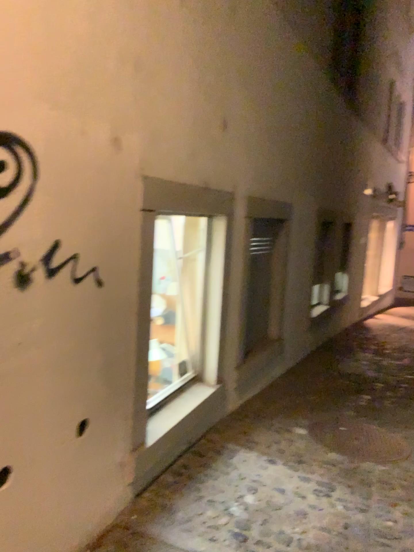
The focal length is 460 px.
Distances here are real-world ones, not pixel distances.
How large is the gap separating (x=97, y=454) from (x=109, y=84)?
145cm

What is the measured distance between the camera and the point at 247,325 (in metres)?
3.59

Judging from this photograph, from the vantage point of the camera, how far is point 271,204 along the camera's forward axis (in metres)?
3.64

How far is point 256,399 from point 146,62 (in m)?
2.75

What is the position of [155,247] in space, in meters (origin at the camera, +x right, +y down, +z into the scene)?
(-0.24, -0.10, 2.14)

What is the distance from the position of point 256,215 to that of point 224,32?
4.13 feet

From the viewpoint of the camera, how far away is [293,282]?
4.44 meters

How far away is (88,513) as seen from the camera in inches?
73.3

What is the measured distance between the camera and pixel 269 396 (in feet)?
12.7

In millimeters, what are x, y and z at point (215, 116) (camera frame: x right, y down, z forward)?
(53, -862, 2588)

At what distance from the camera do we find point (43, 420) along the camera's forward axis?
155 centimetres

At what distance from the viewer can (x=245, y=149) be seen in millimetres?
3045

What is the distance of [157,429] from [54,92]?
166cm

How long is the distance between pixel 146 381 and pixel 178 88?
4.57ft

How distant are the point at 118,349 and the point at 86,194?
0.68 m

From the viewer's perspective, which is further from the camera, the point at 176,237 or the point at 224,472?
the point at 176,237

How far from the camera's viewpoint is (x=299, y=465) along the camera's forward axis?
107 inches

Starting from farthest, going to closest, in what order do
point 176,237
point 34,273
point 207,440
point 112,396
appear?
point 176,237, point 207,440, point 112,396, point 34,273

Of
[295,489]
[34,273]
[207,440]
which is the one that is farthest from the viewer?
[207,440]

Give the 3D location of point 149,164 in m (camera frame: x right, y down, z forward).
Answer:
(-0.25, -0.46, 2.01)

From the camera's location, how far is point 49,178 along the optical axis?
57.6 inches

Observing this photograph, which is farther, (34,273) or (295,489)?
(295,489)
